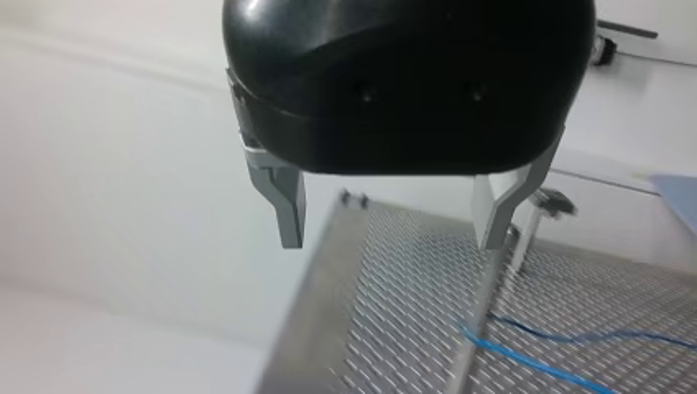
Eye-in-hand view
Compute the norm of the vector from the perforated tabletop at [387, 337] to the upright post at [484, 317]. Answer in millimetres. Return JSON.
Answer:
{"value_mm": 147}
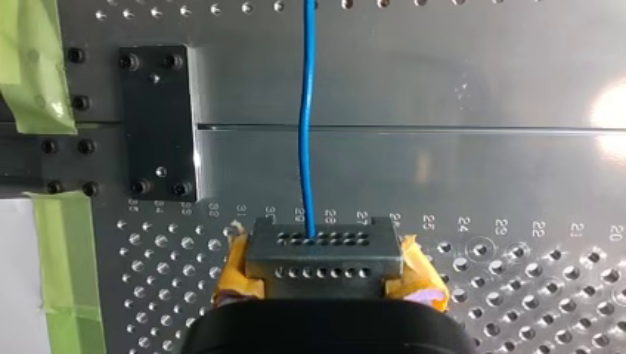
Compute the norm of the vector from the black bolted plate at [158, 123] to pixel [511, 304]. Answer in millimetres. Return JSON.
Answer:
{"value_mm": 246}
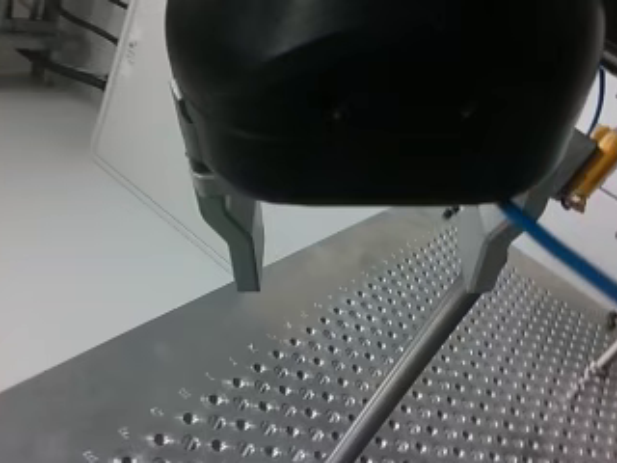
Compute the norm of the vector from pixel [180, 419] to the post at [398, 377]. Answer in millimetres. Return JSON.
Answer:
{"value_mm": 114}
